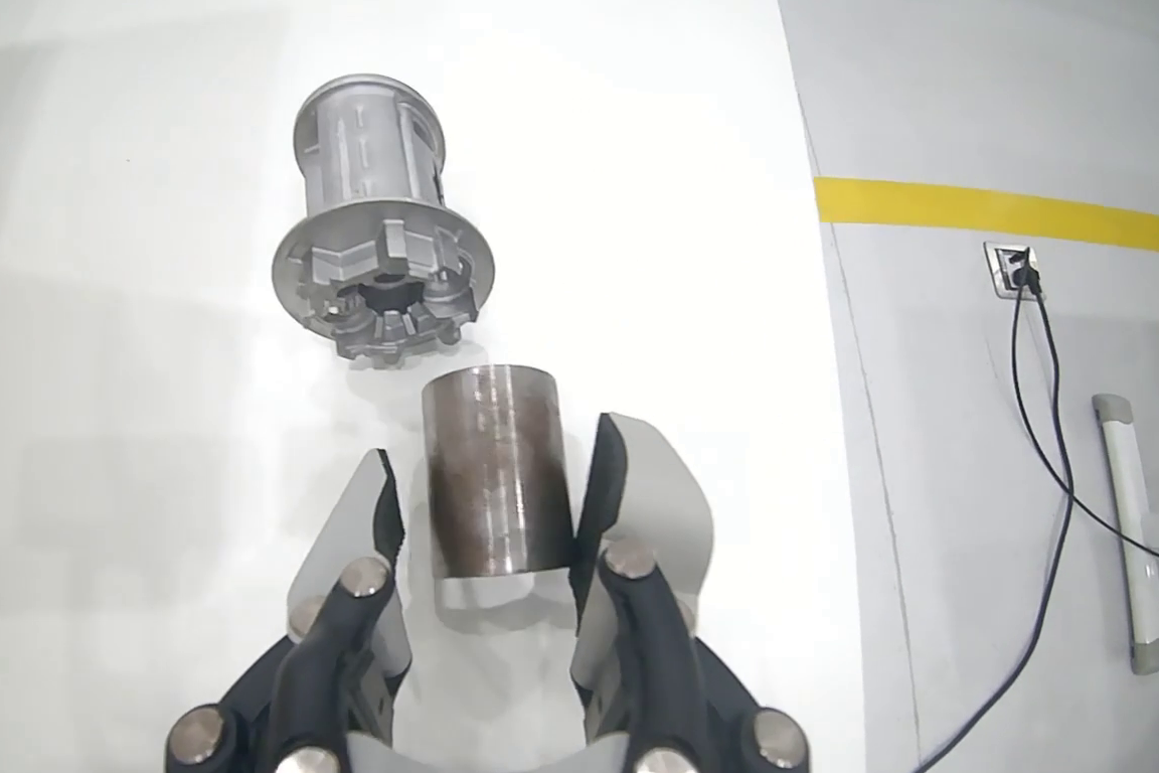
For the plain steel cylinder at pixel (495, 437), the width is 0.03 metres.
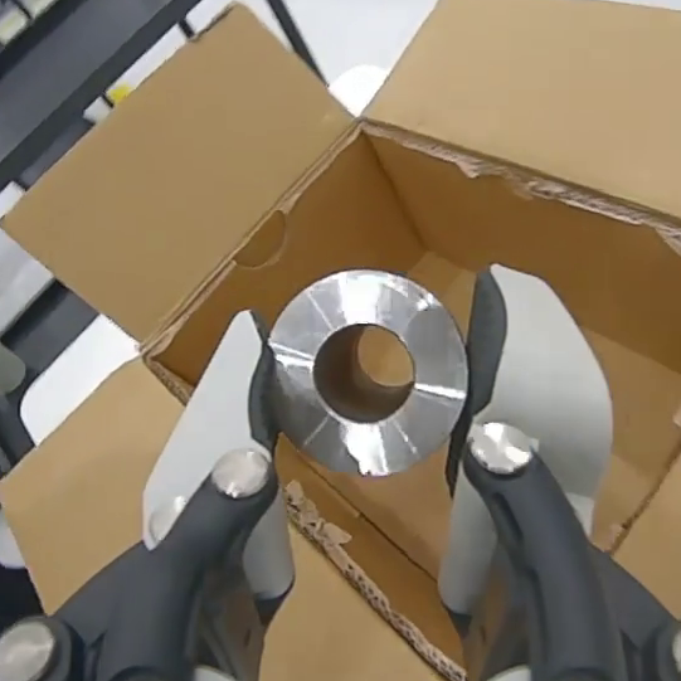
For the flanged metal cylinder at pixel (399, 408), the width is 0.03 metres.
